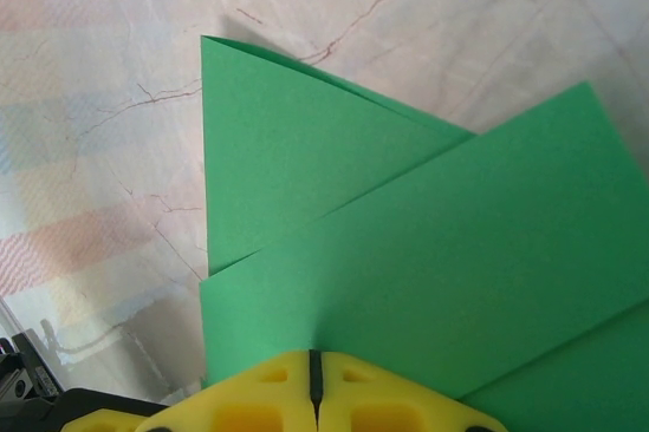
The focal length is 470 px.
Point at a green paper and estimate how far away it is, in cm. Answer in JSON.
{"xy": [510, 244], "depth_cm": 5.6}
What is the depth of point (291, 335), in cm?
9.4
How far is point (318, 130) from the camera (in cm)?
7.2
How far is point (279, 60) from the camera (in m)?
0.076
